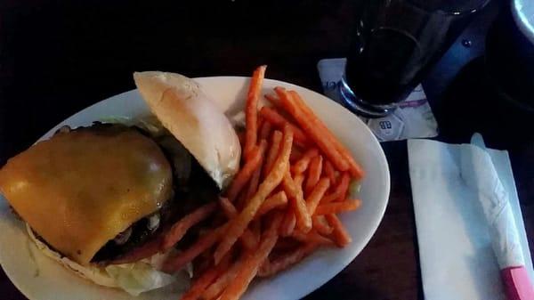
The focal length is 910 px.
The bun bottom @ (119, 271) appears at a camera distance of 60.2 cm.
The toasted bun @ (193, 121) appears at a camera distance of 61.8 cm.
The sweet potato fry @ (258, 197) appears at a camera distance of 62.3 cm.
